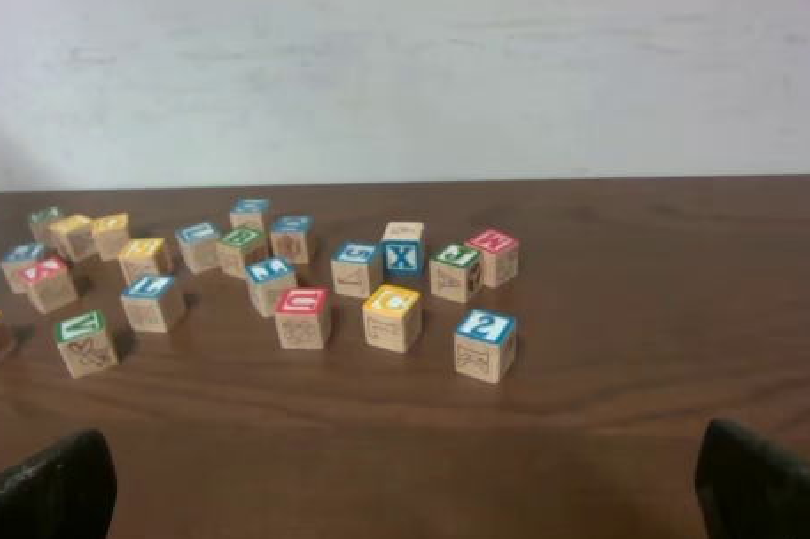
Should you shift left or right to be lined up with the red-lettered cube at column 303, row 302?
left

From the jaws, how far left or right is the green block at column 84, row 325?
left: 21 cm

